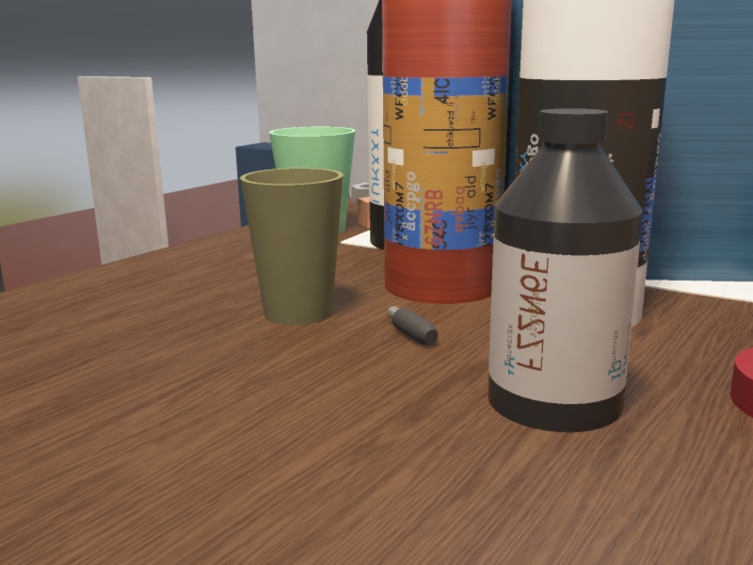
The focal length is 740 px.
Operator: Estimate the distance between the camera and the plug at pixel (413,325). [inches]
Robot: about 17.8 inches
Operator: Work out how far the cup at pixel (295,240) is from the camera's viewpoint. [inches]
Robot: about 18.2 inches
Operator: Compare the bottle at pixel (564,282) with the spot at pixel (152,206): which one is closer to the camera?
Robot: the bottle at pixel (564,282)
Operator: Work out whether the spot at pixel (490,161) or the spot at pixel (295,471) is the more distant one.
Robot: the spot at pixel (490,161)
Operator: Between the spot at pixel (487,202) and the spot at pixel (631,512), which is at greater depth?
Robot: the spot at pixel (487,202)
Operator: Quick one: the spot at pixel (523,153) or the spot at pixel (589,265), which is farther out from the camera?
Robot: the spot at pixel (523,153)
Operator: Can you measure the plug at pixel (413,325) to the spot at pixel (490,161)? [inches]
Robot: about 5.2 inches
